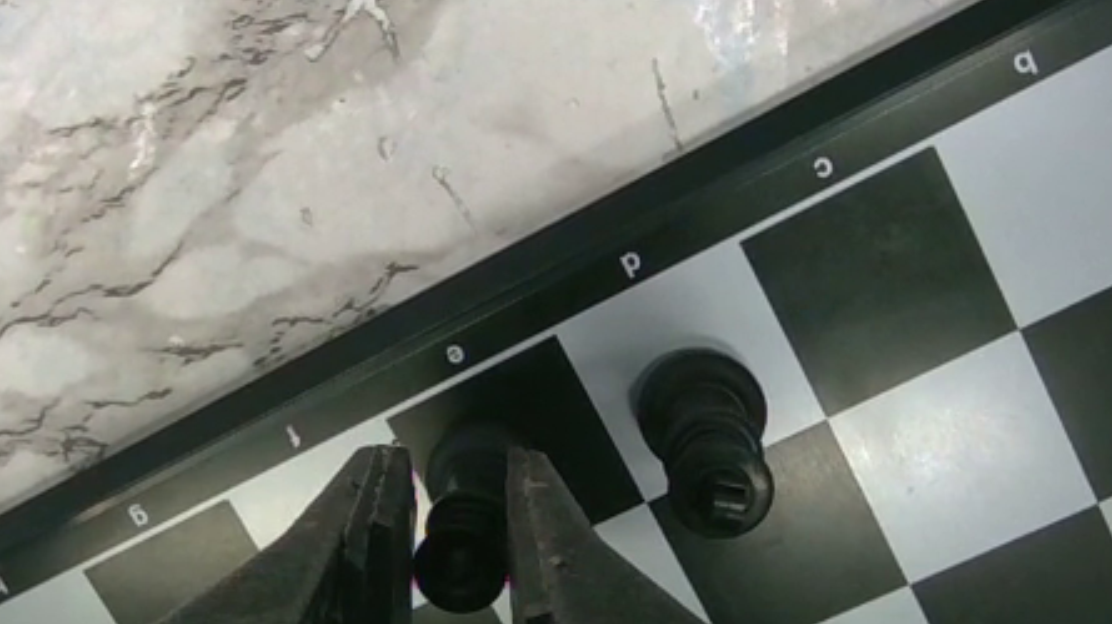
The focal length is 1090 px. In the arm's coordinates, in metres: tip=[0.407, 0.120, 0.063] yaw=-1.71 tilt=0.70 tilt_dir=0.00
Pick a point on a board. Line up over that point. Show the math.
Board: at (1103, 460)
Where the gripper would land: (480, 430)
Gap right in the image ≈ 0.097 m
Gap up in the image ≈ -0.005 m
Image right, in the arm's axes = (cos(yaw), sin(yaw)) = (cos(-1.71), sin(-1.71)) = (-0.139, -0.990)
Image up, in the arm's axes = (-sin(yaw), cos(yaw)) = (0.990, -0.139)
Move = gap right · image right + gap up · image up = 0.097 · (-0.139, -0.990) + (-0.005) · (0.990, -0.139) = (-0.018, -0.095) m
Target = tip + move = (0.407, 0.120) + (-0.018, -0.095) = (0.389, 0.025) m
Distance to move = √((-0.018)² + (-0.095)²) = 0.097 m
Lined up before moving (within 0.02 m)? 0.097 ≥ 0.02, so no
